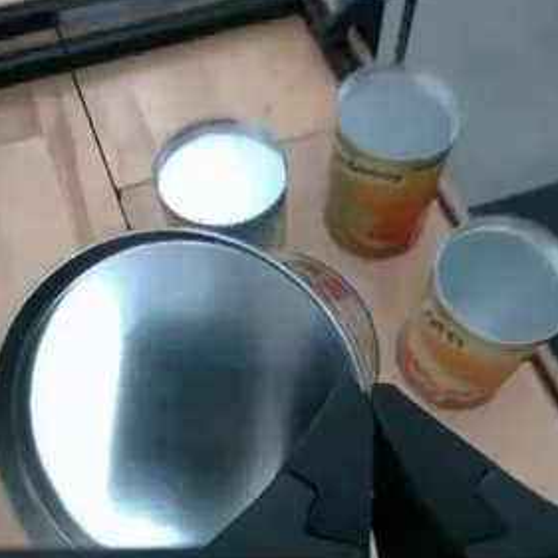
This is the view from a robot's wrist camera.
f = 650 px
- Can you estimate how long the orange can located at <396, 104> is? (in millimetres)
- 106 mm
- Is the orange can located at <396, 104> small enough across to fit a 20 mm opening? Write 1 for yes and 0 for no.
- 0
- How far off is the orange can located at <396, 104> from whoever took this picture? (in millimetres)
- 343 mm
